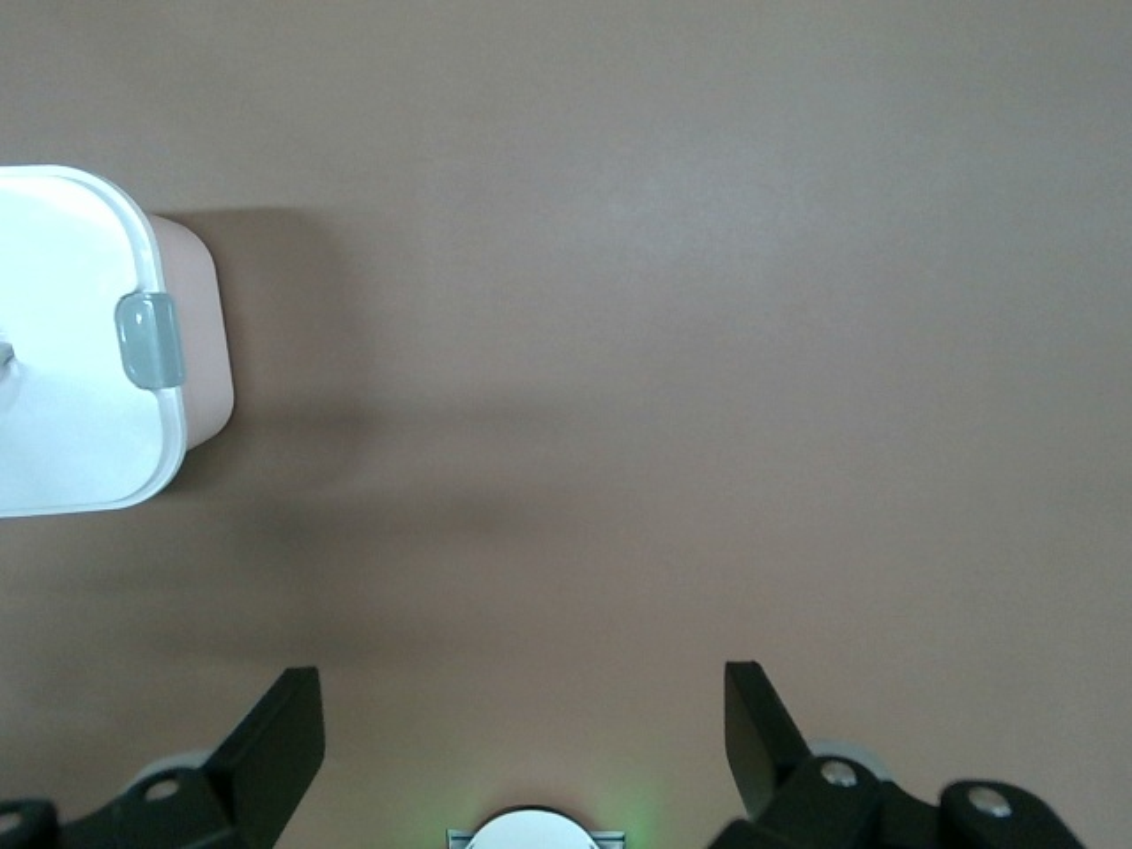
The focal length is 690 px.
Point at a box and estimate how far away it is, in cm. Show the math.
Pixel: (191, 338)
Opposite edges: (116, 188), (116, 506)
Apparent size = 506 − 188 = 318 px
True size ≈ 22.3 cm
Distance from the camera = focal length × true size ÷ apparent size = 690 × 22.3 ÷ 318 = 48.4 cm
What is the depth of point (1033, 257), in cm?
59.4
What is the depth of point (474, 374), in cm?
62.2
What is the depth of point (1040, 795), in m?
0.70
